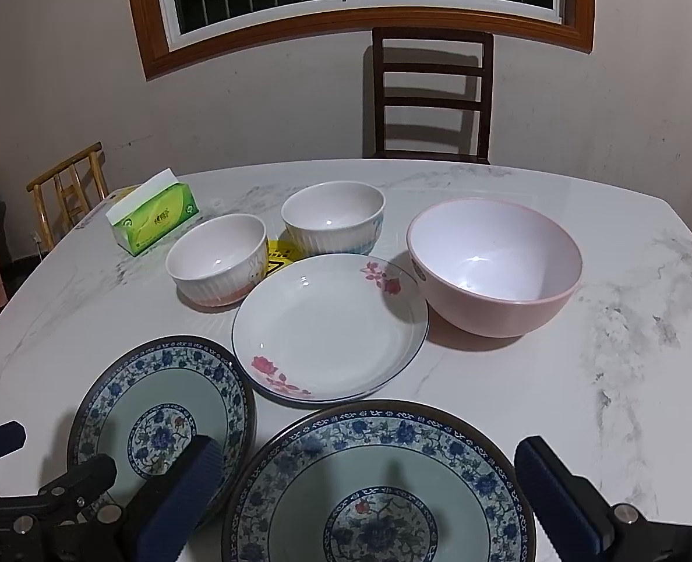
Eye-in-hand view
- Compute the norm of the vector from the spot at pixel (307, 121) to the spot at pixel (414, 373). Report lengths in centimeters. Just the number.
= 109.4
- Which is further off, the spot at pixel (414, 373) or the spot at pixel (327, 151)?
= spot at pixel (327, 151)
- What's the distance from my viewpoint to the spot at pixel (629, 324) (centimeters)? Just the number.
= 29.0
